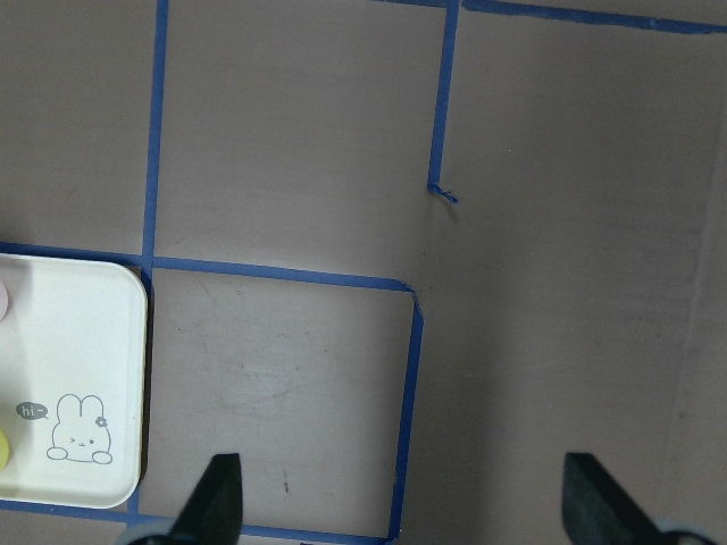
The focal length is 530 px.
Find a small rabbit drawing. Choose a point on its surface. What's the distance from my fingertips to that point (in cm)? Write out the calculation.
Where the fingertips would meet: at (407, 463), depth ≈ 16.0 cm
Small rabbit drawing: at (82, 437), depth ≈ 47.6 cm
Ahead = object depth - fingertip depth = 47.6 - 16.0 = 31.6 cm
Right of the fingertips ≈ -26.9 cm
Down from the fingertips ≈ 9.0 cm
Distance = √(ahead² + right² + down²) = √(31.6² + (-26.9)² + 9.0²) = 42.5 cm
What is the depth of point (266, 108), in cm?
44.7
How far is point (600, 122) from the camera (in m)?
0.447
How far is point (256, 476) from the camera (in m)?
0.480
